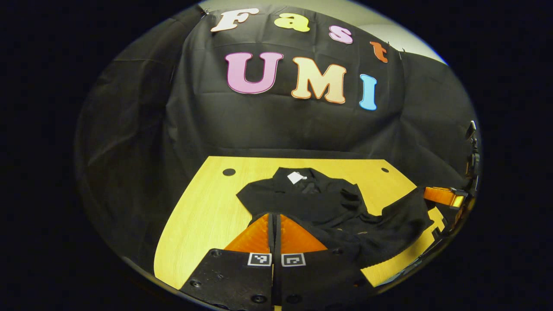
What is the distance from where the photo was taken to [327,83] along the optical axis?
0.637 meters

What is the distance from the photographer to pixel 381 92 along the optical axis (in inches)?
25.16

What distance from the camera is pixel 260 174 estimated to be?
51.6 centimetres

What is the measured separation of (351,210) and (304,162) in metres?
0.370

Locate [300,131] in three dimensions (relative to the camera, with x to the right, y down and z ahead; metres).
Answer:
(0.142, -0.170, 0.767)

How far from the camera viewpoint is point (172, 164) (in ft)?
2.163

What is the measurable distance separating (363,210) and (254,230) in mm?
345

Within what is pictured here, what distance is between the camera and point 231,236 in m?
0.251

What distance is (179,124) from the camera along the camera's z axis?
0.646 meters

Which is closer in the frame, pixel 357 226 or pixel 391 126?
pixel 357 226

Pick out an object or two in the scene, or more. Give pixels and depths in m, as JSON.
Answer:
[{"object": "black garment", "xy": [311, 196], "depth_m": 0.361}, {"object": "yellow table", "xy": [203, 211], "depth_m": 0.306}]

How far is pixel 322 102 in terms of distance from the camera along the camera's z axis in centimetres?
69.1

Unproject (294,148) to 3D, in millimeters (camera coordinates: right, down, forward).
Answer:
(112, -59, 818)

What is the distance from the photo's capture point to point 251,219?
12.04 inches

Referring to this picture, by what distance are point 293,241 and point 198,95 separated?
33.86 inches

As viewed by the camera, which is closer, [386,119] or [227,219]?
[227,219]

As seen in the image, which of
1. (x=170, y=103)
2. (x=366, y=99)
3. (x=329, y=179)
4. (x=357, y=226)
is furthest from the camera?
(x=366, y=99)

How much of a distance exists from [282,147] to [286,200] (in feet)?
1.628
